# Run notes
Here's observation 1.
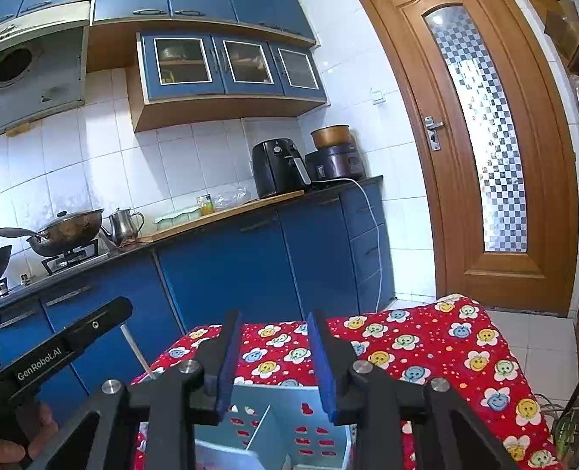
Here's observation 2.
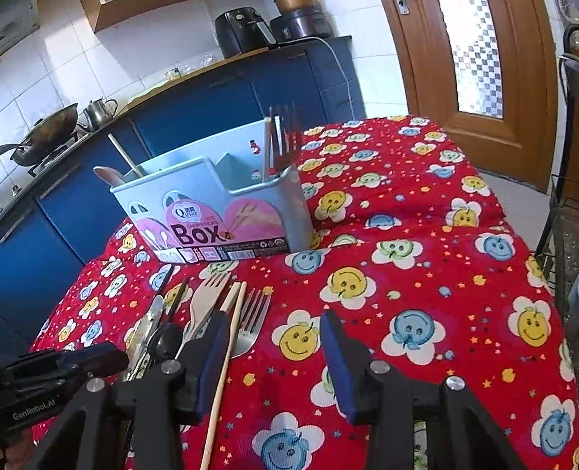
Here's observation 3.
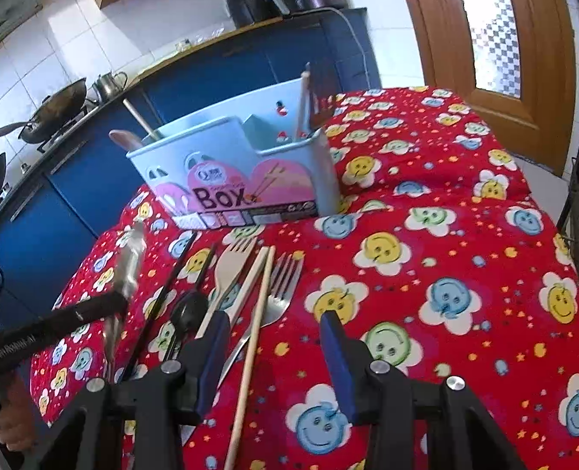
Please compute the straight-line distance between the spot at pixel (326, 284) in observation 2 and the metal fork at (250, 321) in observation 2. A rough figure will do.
Straight line: 62 millimetres.
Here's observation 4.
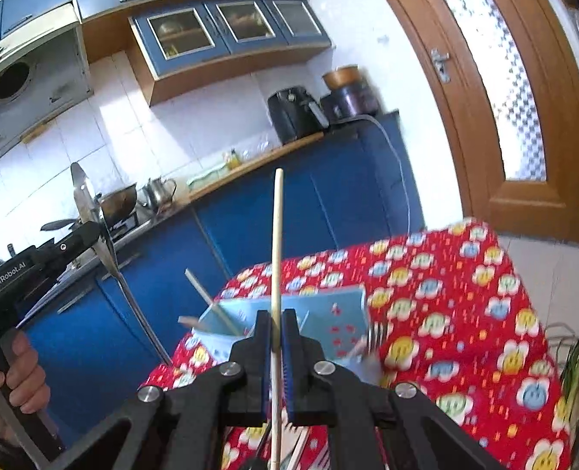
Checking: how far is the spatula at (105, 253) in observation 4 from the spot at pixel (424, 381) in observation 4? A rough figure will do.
roughly 337 millimetres
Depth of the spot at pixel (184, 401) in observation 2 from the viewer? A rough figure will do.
The spot at pixel (184, 401) in observation 2 sits about 62 millimetres away.
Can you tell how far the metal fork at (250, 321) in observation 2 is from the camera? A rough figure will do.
Looks like 186 millimetres.
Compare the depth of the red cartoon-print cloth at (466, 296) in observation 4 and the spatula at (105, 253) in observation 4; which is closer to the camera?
The spatula is closer.
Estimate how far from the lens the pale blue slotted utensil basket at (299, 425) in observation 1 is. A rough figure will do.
Estimated at 175 millimetres.
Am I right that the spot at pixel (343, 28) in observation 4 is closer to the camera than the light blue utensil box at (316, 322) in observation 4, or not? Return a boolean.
False
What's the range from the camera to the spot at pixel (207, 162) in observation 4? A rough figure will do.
1286 millimetres, roughly.
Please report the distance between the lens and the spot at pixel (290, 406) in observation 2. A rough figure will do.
It's about 128 millimetres away.
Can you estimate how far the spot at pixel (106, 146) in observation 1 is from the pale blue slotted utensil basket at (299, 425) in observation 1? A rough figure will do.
~1313 millimetres
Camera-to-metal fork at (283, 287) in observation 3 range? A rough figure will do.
The metal fork at (283, 287) in observation 3 sits about 182 millimetres away.
